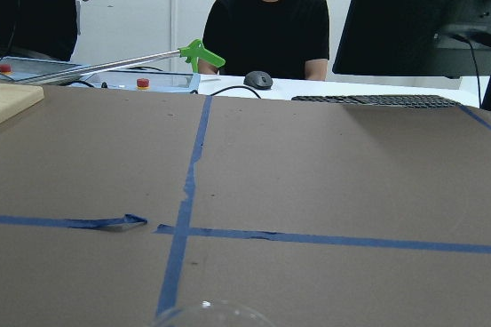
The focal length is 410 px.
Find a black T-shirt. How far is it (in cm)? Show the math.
Location: (260, 35)
Edge pixels: (205, 29), (328, 29)
Apparent span = 328 − 205 = 123 px
Actual span ≈ 46.6 cm
Depth = focal length × actual span ÷ apparent span = 410 × 46.6 ÷ 123 = 155.3 cm
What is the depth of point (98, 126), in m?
0.492
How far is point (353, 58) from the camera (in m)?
0.690
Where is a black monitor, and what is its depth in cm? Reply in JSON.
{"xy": [414, 24], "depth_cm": 68.7}
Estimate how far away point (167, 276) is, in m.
0.252
